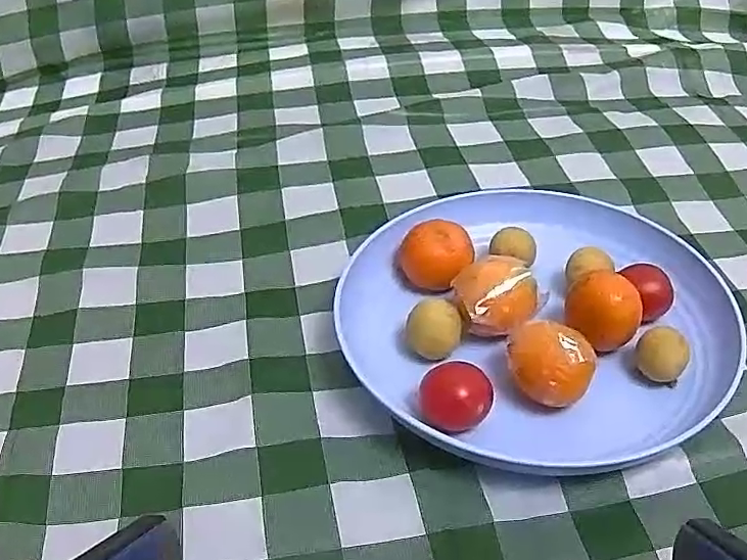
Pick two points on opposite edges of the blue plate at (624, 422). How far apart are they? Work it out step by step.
True size ≈ 19.6 cm
Edges: (334, 310), (744, 355)
Apparent size = sqrt((744 - 334)^2 + (355 - 310)^2) = 412 px
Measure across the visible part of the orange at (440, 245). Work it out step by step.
True size ≈ 4.0 cm
Edges: (408, 281), (459, 225)
Apparent size = sqrt((459 - 408)^2 + (281 - 225)^2) = 76 px
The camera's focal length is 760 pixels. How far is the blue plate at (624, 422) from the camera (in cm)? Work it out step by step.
Depth = focal length * true size / apparent size = 760 * 19.6 / 412 = 36.2 cm
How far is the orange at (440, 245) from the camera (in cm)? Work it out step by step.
Depth = focal length * true size / apparent size = 760 * 4.0 / 76 = 40.0 cm
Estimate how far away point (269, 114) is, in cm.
53.9
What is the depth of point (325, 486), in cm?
30.6
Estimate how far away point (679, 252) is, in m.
0.40
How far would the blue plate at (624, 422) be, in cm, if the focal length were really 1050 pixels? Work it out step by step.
Depth = focal length * true size / apparent size = 1050 * 19.6 / 412 = 50.0 cm
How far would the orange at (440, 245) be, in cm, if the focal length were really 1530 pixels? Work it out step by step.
Depth = focal length * true size / apparent size = 1530 * 4.0 / 76 = 80.5 cm
